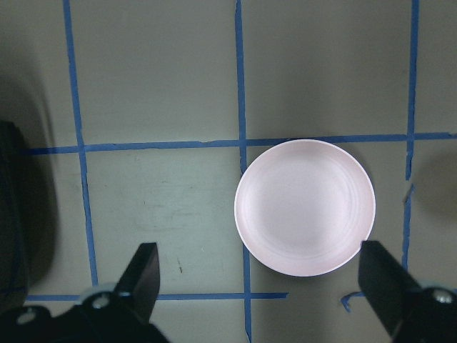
<question>Forward distance along the gripper's axis, fingertips to the wide pale pink plate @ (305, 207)?</question>
<answer>Looks like 0.33 meters.</answer>
<question>The wide pale pink plate: left or right of the hand?</question>
<answer>My answer: right.</answer>
